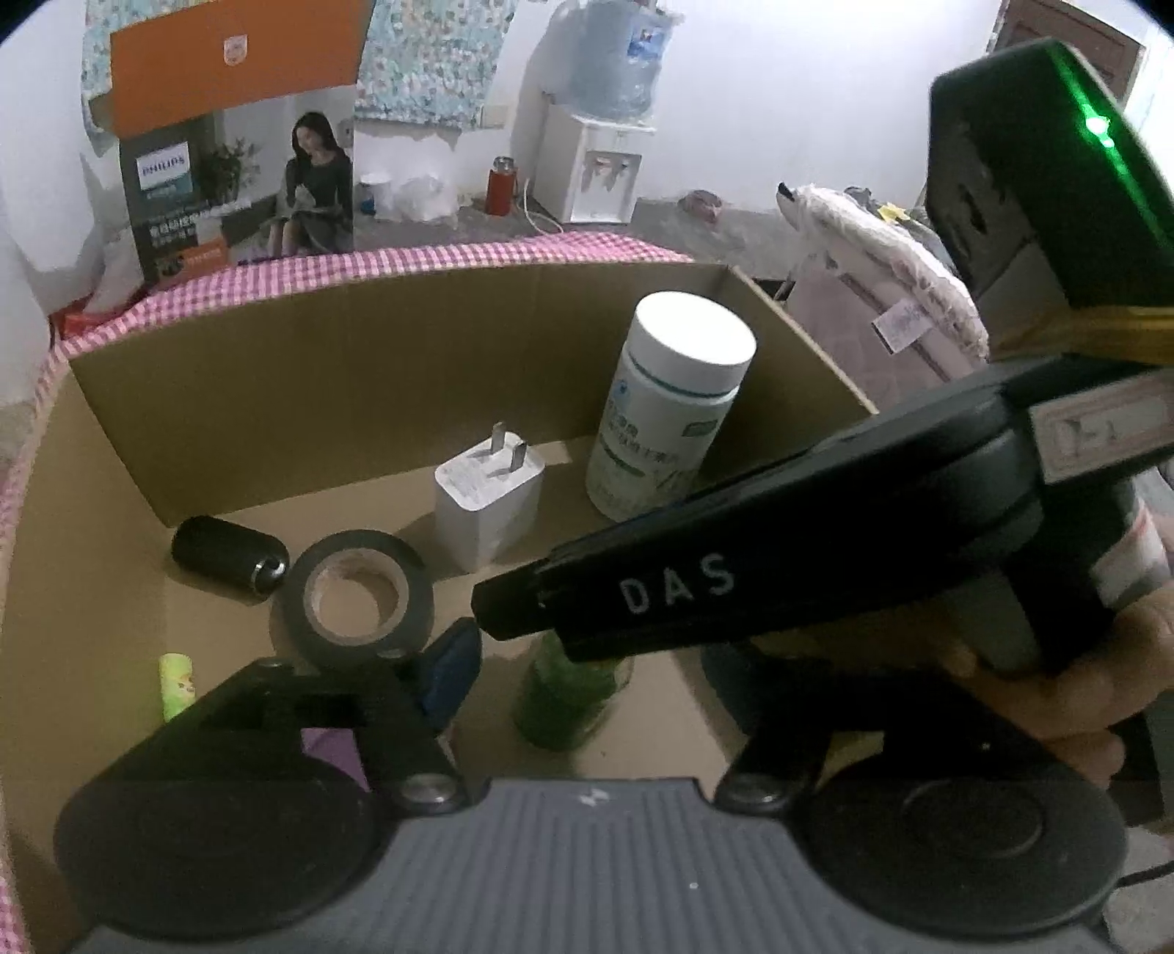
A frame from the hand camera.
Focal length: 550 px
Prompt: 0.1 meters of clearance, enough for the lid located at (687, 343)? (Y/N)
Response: Y

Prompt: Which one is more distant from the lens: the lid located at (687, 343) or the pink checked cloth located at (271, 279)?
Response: the pink checked cloth

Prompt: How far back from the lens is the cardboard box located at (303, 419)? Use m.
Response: about 0.233 meters

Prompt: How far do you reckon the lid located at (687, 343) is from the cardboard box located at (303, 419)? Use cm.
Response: about 17.8 centimeters

